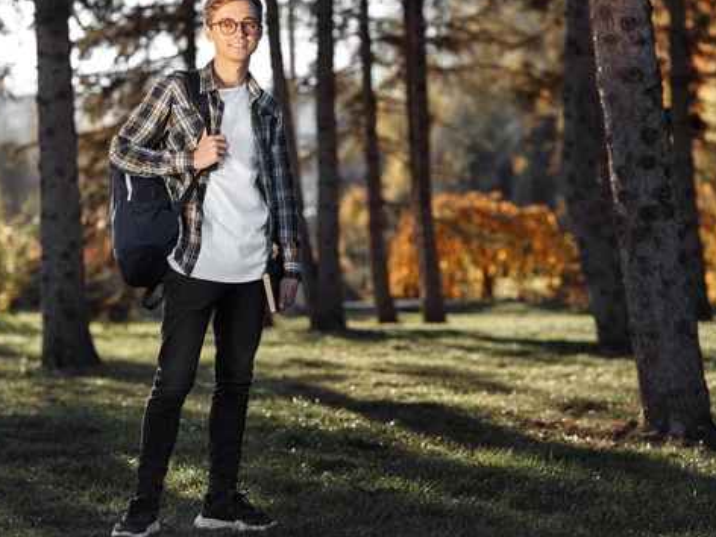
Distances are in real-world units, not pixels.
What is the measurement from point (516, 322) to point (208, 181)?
16.4 metres

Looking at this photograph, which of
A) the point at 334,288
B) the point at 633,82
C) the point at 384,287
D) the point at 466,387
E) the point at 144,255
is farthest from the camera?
the point at 384,287

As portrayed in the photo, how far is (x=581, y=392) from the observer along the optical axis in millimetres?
9327

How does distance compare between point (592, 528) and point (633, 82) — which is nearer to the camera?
point (592, 528)

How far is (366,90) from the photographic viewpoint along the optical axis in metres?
20.0

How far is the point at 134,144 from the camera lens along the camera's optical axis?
4515mm

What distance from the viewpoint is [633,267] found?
708 cm

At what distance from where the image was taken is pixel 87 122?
760 inches

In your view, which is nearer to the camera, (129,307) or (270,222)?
(270,222)

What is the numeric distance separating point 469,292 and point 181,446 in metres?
24.5

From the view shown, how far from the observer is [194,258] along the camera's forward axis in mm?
4453

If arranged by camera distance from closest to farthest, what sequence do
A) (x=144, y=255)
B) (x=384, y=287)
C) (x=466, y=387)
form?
(x=144, y=255), (x=466, y=387), (x=384, y=287)

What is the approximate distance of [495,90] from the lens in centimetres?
2233

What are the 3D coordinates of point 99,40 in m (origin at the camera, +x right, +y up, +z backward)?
(-3.96, 3.49, -17.17)

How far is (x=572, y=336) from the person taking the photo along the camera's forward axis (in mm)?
15960

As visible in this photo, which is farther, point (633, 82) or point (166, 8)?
point (166, 8)

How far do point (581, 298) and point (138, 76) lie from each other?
811 cm

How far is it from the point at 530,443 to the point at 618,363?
16.3ft

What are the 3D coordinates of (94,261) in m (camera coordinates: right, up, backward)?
(-4.08, 0.11, -17.43)

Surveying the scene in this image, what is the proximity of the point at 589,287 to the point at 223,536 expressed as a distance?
28.2 feet

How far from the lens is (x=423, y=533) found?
4682mm

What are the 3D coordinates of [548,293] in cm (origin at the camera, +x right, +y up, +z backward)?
(475, -63, -2776)

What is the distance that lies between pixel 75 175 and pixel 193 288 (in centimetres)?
779
